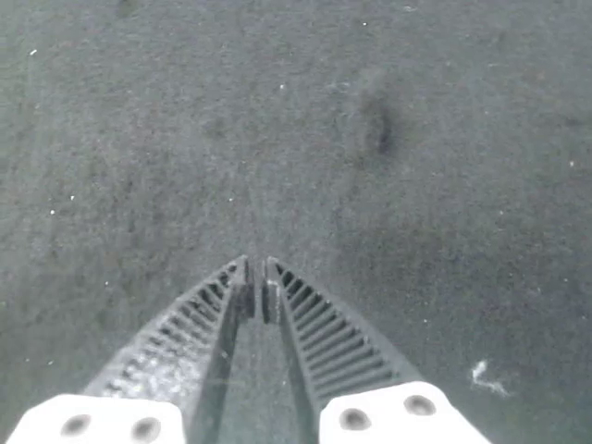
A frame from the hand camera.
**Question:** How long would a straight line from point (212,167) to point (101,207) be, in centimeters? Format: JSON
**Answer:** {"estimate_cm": 5.3}

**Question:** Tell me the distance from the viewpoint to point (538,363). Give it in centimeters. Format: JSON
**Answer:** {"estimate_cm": 15.1}

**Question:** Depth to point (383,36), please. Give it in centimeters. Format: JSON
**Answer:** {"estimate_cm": 19.0}

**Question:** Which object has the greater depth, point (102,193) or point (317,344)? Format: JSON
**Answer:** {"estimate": "point (102,193)"}

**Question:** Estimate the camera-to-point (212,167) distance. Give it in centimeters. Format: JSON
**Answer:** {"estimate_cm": 18.7}

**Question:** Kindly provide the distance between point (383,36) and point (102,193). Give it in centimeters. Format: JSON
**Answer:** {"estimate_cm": 14.6}

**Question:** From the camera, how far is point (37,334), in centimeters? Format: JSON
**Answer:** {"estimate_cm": 18.0}

